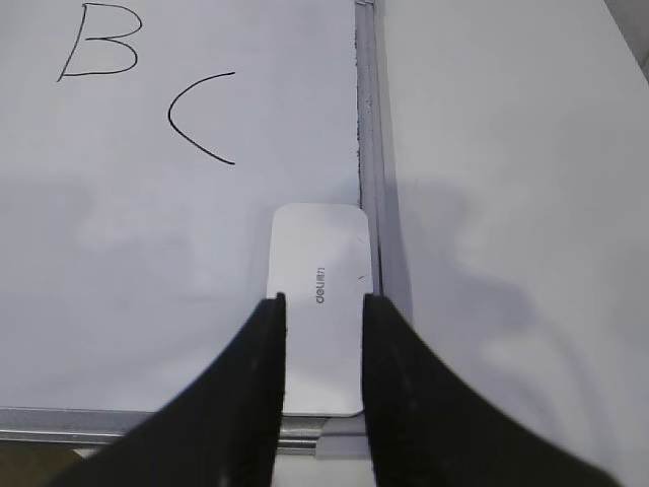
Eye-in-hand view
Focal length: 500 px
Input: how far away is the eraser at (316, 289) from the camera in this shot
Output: 285 millimeters.
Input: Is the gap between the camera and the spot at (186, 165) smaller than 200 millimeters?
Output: No.
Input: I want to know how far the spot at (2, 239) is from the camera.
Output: 331 millimeters.
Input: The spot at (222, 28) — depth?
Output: 458 millimeters.
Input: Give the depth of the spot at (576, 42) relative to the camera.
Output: 480 millimeters.
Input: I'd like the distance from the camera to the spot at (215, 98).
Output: 408 millimeters.
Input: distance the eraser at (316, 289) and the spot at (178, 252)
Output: 105 millimeters.
